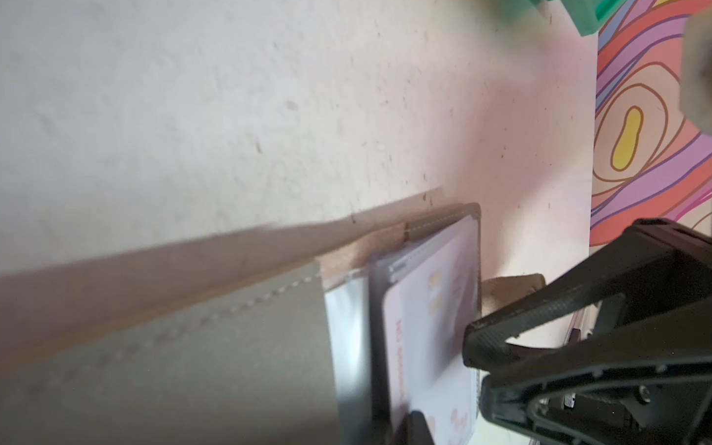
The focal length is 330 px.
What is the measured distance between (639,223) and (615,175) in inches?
20.41

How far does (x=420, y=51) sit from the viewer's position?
0.105m

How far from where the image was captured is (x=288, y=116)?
71 mm

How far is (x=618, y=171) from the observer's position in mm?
520

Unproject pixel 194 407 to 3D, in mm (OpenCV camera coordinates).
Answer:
(-29, 32, 62)

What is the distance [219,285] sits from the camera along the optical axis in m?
0.064

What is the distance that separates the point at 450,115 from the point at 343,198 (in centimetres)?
6.3

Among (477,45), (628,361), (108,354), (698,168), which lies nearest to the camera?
(108,354)

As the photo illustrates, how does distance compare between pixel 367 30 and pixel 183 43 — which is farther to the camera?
pixel 367 30

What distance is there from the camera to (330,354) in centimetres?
8.2

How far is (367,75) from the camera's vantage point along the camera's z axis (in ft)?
0.287

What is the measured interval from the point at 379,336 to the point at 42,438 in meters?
0.062

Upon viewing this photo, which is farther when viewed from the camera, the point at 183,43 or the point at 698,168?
the point at 698,168

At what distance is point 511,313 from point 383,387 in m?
0.053

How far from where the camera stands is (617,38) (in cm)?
49.1

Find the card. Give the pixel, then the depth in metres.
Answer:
(433, 332), 0.103 metres

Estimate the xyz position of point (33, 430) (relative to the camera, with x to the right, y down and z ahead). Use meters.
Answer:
(-0.043, 0.026, 0.048)

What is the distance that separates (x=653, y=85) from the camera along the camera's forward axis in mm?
470
